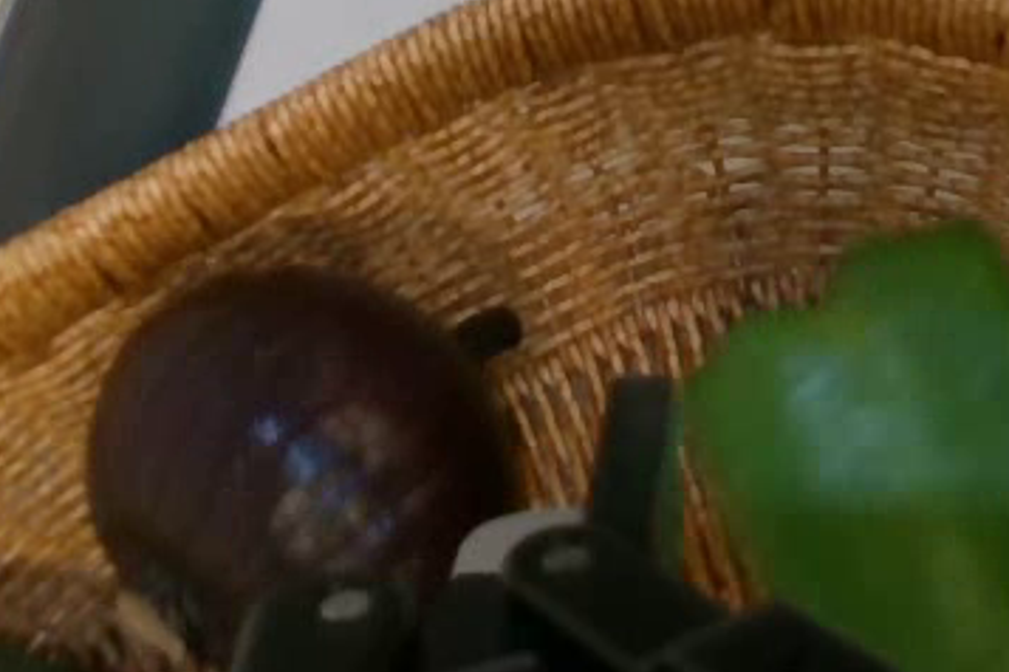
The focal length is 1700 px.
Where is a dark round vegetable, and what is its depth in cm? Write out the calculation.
Pixel: (292, 444)
Endpoints: (90, 523), (480, 370)
Span in pixels = √((480 − 90)² + (523 − 370)²) = 419 px
Physical span ≈ 7.1 cm
Distance = focal length × physical span ÷ span in pixels = 1700 × 7.1 ÷ 419 = 28.8 cm
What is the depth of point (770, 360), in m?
0.288
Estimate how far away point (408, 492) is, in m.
0.289
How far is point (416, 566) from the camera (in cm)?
28.6
